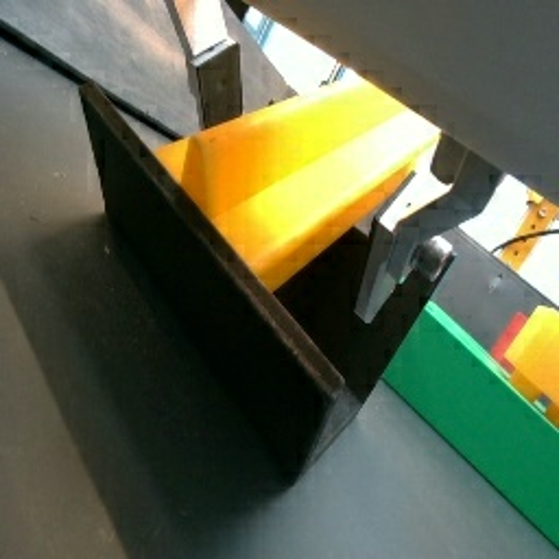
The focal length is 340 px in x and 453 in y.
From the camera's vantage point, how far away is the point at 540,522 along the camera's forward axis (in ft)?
0.77

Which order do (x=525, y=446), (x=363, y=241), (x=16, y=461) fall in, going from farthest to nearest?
(x=525, y=446) > (x=363, y=241) > (x=16, y=461)

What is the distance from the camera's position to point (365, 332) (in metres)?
0.17

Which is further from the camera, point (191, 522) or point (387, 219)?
point (387, 219)

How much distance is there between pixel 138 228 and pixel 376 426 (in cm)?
13.9

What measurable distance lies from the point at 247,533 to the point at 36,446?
4.9 cm

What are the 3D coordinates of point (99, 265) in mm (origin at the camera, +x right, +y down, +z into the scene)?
(-62, -4, 121)

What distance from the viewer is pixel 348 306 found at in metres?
0.17

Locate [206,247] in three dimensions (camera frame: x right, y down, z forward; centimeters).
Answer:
(-1.8, -0.6, 9.1)

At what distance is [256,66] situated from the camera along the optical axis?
56.4 cm

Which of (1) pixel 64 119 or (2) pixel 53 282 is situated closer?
(2) pixel 53 282

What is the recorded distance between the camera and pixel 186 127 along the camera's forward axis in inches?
15.22

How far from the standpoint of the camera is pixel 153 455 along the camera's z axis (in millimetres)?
81

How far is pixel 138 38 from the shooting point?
0.34 m

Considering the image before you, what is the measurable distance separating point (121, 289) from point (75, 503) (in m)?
0.07

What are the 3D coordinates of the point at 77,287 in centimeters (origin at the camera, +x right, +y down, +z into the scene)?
(-6.1, 0.2, 10.6)

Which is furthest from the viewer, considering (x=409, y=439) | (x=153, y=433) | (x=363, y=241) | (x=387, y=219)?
(x=409, y=439)

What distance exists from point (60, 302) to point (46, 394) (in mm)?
28

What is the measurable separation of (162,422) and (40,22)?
10.90 inches

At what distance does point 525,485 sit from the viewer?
234mm

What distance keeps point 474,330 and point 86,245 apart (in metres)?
0.55

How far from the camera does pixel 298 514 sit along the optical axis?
98 mm
